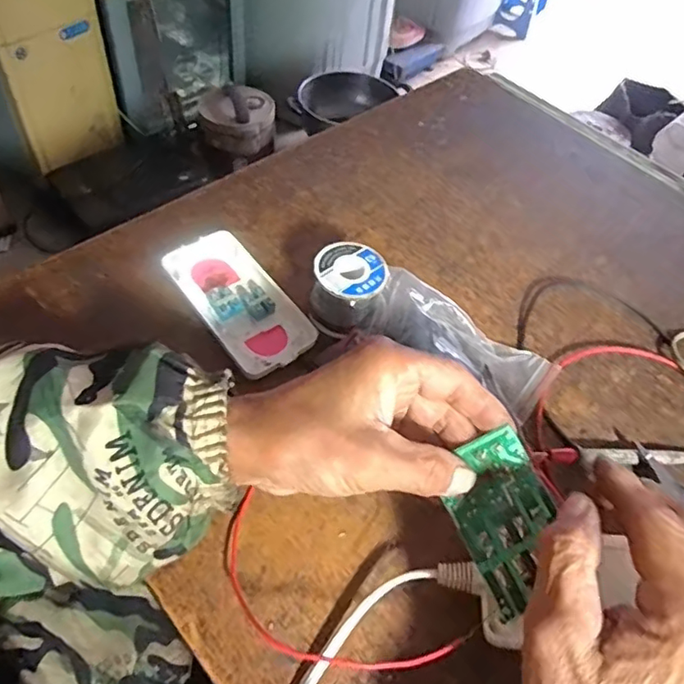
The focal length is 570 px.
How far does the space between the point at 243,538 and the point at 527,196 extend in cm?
40.2

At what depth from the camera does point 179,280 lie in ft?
1.359

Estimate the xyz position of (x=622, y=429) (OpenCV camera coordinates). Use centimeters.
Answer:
(19.9, 6.1, 41.1)

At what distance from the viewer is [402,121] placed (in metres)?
0.593

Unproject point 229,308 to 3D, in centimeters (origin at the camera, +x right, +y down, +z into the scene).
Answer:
(-8.2, -2.4, 40.7)

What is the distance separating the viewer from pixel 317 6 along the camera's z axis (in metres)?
1.650

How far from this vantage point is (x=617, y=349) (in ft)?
1.465

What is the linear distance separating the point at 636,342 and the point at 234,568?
0.346 m

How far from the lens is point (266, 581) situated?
32.3cm

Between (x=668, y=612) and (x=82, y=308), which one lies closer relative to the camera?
(x=668, y=612)

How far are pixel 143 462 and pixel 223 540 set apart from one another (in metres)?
0.094

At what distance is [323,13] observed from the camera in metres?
1.663

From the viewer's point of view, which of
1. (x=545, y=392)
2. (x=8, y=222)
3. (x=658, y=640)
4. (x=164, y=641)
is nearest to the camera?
(x=658, y=640)

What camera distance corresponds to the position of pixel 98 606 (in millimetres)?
542

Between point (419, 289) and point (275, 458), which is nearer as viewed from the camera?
point (275, 458)

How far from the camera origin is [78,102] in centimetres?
141.3

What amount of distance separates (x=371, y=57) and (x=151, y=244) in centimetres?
179.7

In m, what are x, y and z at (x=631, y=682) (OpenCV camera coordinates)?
(0.105, 0.124, 0.215)

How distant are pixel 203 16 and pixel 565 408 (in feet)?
5.816

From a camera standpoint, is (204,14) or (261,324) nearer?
(261,324)

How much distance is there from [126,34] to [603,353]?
1433 millimetres

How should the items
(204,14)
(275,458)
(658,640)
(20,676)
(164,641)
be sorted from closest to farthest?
1. (658,640)
2. (275,458)
3. (20,676)
4. (164,641)
5. (204,14)

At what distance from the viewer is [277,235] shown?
1.557ft
